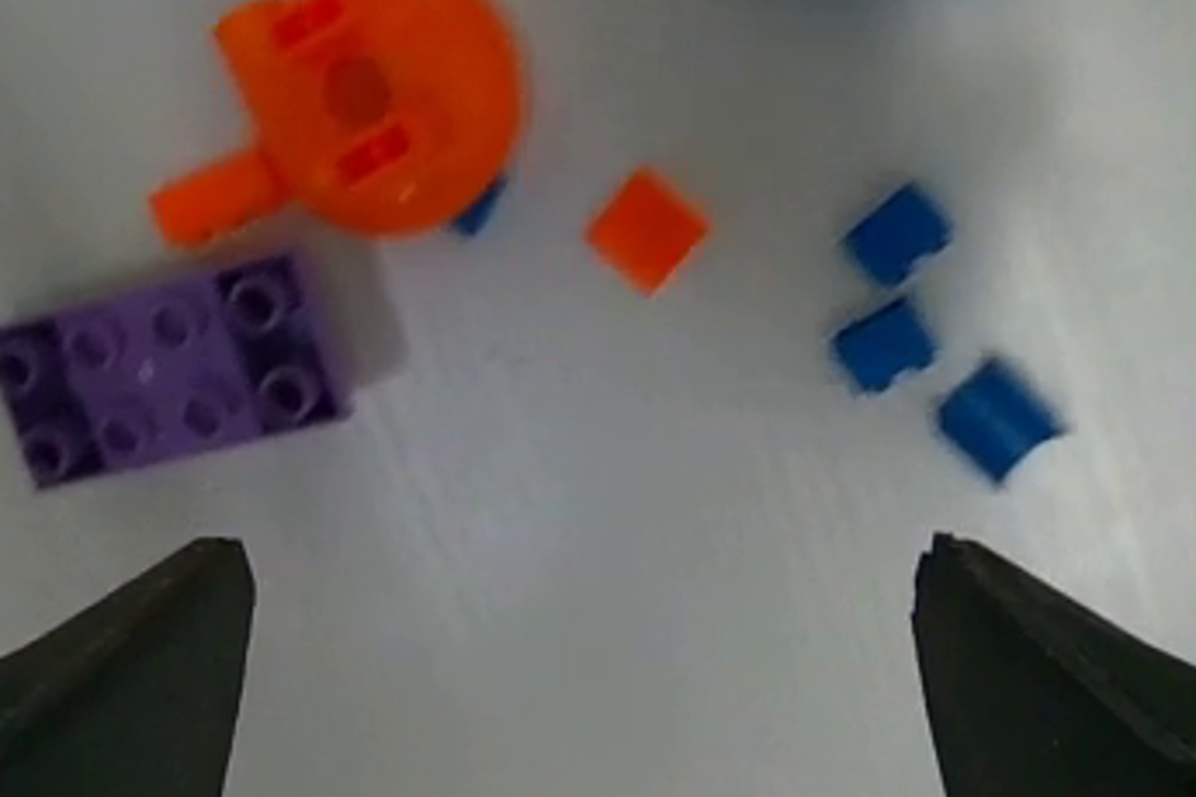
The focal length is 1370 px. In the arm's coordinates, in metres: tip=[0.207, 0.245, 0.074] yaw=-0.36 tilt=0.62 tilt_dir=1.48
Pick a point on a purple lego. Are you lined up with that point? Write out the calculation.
Purple lego: pixel (188, 365)
Spot straight below the gripper: (681, 360)
Offset right in the image ≈ -0.083 m
Offset up in the image ≈ 0.001 m
Image right, in the arm's axes = (cos(yaw), sin(yaw)) = (cos(-0.36), sin(-0.36)) = (0.936, -0.352)
Image up, in the arm's axes = (-sin(yaw), cos(yaw)) = (0.352, 0.936)
Move = offset right × image right + offset up × image up = -0.083 × (0.936, -0.352) + 0.001 × (0.352, 0.936) = (-0.077, 0.030) m
New position = tip + move = (0.207, 0.245) + (-0.077, 0.030) = (0.130, 0.275) m
Length of the move = √((-0.077)² + 0.030²) = 0.083 m
Lined up (within 0.02 m)? 0.083 ≥ 0.02, so no
